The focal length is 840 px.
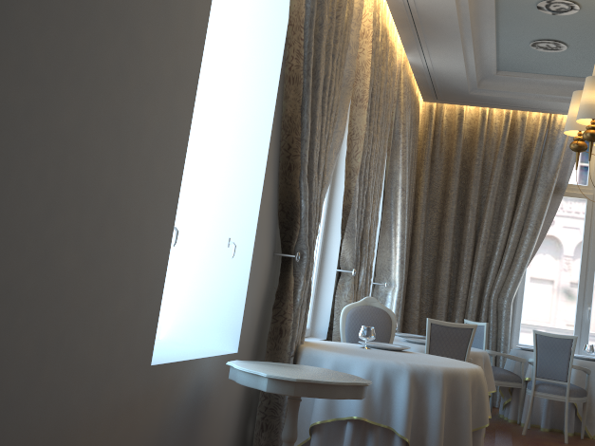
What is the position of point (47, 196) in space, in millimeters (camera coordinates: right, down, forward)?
(-888, -96, 3095)

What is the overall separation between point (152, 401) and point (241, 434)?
66.5 inches

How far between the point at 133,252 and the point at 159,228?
279mm

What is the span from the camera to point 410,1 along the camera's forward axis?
7899 mm

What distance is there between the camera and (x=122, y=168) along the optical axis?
11.9 ft

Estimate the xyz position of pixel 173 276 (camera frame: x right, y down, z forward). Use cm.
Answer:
(-81, 35, 567)

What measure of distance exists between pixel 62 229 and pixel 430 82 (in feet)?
26.8

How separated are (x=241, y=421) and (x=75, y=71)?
328 cm

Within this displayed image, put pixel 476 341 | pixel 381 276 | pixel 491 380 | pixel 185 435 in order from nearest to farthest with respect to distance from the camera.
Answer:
pixel 185 435 → pixel 491 380 → pixel 476 341 → pixel 381 276

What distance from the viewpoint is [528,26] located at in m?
8.81

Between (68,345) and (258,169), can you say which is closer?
(68,345)

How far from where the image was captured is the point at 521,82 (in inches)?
422

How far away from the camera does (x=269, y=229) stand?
588 centimetres

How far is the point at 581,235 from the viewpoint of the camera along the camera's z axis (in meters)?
17.7

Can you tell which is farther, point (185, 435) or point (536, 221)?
point (536, 221)

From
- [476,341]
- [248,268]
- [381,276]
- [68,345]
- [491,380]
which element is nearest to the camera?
[68,345]

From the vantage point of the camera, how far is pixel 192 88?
13.9 ft

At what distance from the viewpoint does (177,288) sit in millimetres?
5653

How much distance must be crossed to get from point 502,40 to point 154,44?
653 centimetres

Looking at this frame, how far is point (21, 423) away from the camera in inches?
124

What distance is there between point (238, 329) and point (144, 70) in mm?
2293

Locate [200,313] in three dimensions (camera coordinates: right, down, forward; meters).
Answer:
(-0.62, 0.59, 5.60)

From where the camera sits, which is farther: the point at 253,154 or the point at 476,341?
the point at 476,341
